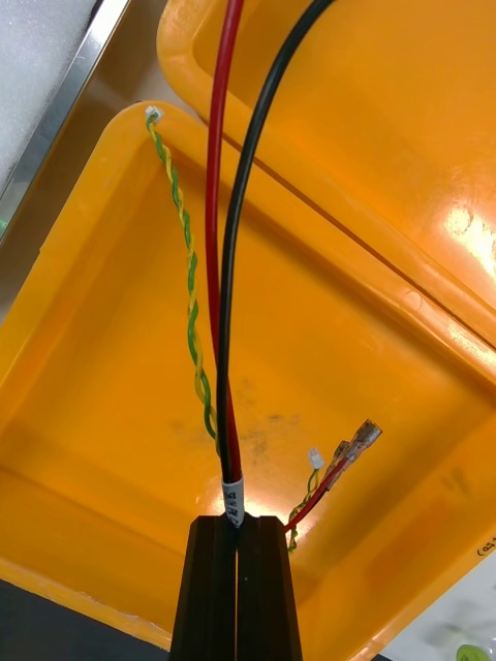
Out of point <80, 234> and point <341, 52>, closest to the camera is point <80, 234>.
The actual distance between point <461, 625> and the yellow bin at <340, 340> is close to 339 mm.
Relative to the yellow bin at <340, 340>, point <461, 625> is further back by 110 mm.
